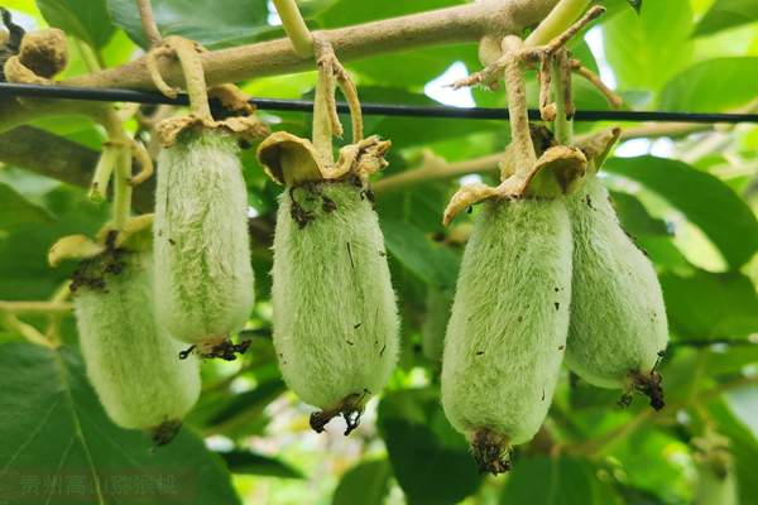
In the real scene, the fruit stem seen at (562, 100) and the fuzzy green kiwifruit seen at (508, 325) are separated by 5.1 centimeters, point to point.
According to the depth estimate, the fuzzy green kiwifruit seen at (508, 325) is 24.5 centimeters from the camera.
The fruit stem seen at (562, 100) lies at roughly 26.9 centimeters from the camera.
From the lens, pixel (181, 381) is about 28.9 centimeters away.
